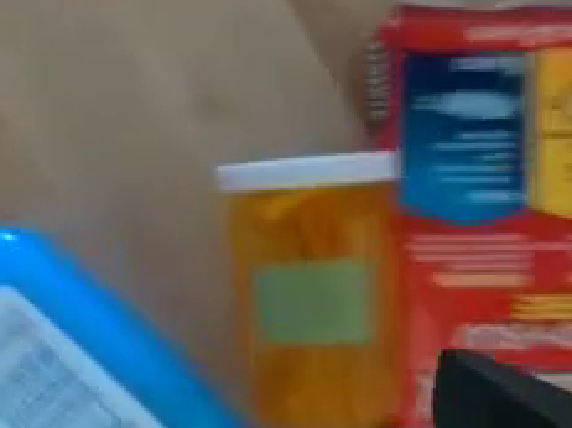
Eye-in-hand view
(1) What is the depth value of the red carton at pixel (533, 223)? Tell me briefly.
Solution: Around 23.5 centimeters.
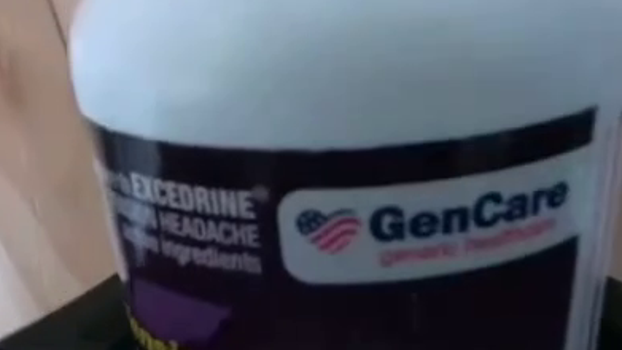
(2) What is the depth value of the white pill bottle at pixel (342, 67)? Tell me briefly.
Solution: Around 4.7 centimeters.
